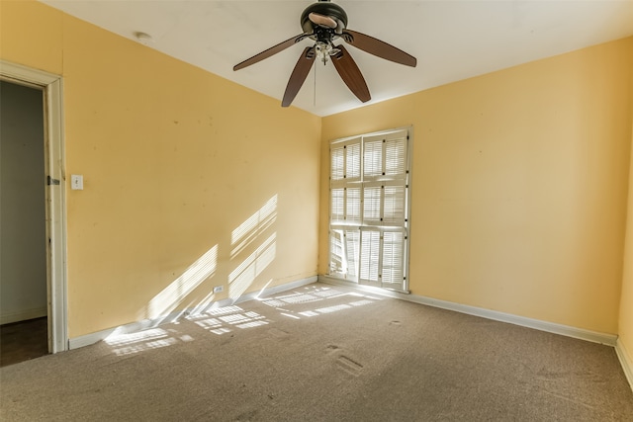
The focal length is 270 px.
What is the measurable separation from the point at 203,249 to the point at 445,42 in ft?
10.7

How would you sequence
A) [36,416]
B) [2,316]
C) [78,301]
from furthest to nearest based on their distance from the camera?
[2,316] > [78,301] > [36,416]

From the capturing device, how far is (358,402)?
5.60 feet

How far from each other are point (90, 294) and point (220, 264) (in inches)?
48.2

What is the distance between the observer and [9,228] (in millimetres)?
2869

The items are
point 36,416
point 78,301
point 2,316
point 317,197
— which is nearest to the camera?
point 36,416

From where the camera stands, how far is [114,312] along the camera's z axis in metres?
2.49

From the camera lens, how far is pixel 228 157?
3.34 metres

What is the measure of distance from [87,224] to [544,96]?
176 inches

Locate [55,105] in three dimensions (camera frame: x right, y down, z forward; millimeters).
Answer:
(-2078, -844, 2170)

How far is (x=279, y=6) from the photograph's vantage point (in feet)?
6.82

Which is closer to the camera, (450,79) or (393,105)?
(450,79)

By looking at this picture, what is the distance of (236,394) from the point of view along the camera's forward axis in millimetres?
1774

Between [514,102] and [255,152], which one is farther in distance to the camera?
[255,152]

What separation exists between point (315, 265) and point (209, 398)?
3.00 metres

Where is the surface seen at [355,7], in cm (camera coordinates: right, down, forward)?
(30, -157, 209)

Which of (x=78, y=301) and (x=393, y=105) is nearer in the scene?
(x=78, y=301)

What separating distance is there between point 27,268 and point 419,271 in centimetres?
457

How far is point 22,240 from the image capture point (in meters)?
2.95

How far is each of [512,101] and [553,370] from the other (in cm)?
256

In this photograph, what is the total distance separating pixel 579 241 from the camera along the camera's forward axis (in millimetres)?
2594

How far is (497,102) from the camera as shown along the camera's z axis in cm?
301

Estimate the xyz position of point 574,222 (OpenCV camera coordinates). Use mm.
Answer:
(2473, 114, 2611)
